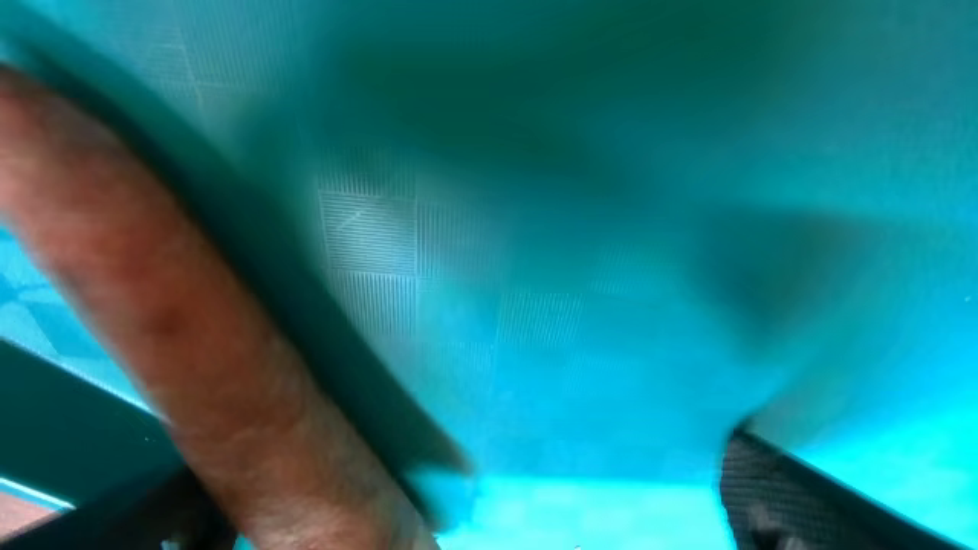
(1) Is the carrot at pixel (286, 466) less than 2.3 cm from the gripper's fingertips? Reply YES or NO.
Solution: NO.
